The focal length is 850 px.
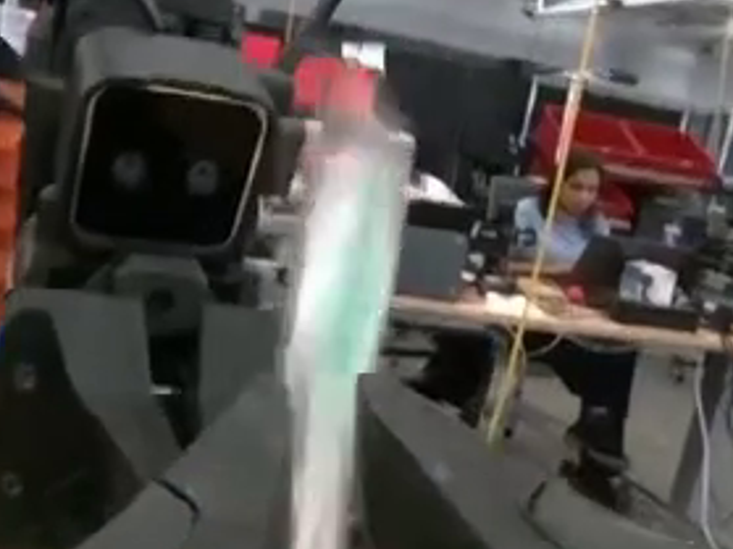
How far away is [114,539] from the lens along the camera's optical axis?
6.1cm

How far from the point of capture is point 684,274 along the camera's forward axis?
120.39 inches

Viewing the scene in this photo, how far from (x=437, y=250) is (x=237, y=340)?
2.150 meters

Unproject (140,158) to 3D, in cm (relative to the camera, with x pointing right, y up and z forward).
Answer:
(-5.7, 2.9, 20.5)

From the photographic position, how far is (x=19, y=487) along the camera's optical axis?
0.171 m

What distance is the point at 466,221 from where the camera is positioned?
235.4 centimetres

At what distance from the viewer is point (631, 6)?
5316 millimetres

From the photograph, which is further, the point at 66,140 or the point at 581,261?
the point at 581,261

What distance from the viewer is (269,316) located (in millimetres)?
202

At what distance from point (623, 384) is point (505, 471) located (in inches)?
127.52

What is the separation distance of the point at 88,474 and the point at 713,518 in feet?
10.812

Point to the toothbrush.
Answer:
(329,324)

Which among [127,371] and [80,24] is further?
[80,24]

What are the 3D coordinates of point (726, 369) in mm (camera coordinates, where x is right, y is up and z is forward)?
(1188, -316, 3061)

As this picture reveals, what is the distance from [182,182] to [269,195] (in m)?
0.024

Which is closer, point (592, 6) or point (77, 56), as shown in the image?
point (77, 56)

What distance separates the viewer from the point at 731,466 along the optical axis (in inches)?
125.70

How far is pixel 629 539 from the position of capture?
0.220 ft
